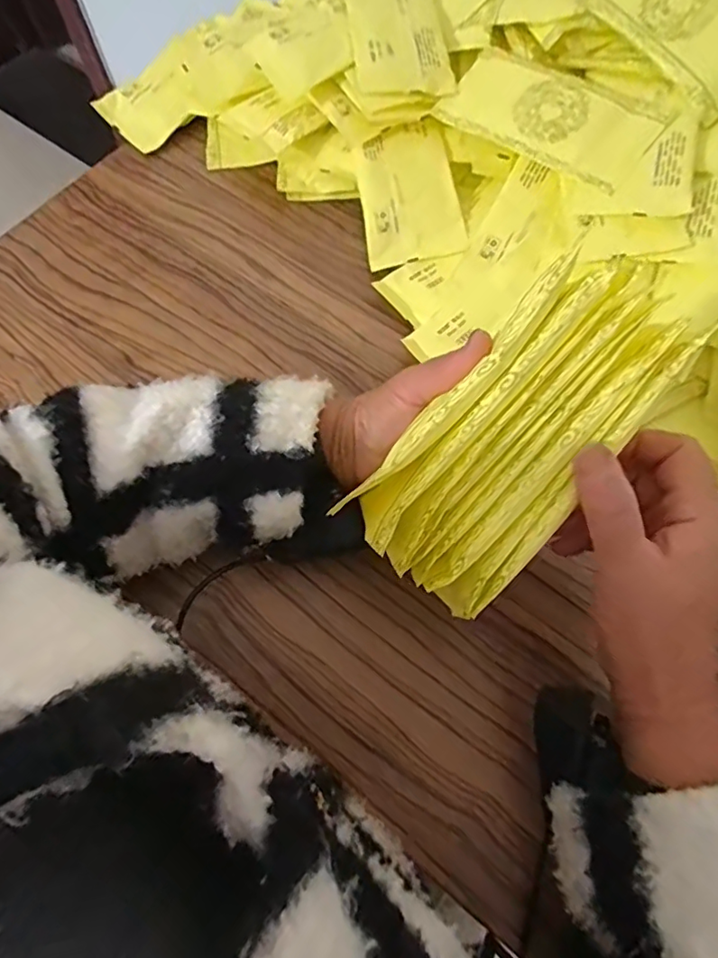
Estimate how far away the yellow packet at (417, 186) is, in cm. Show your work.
Opposite edges: (391, 129), (422, 259)
True span ≈ 11.7 cm
Span in the image = √((422 − 391)² + (259 − 129)²) = 134 px
Focal length ≈ 560 px
Distance from the camera = focal length × true span ÷ span in the image = 560 × 11.7 ÷ 134 = 48.9 cm
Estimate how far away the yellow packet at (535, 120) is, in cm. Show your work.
Opposite edges: (460, 79), (642, 155)
True span ≈ 16.3 cm
Span in the image = √((642 − 460)² + (155 − 79)²) = 197 px
Distance from the camera = focal length × true span ÷ span in the image = 560 × 16.3 ÷ 197 = 46.3 cm
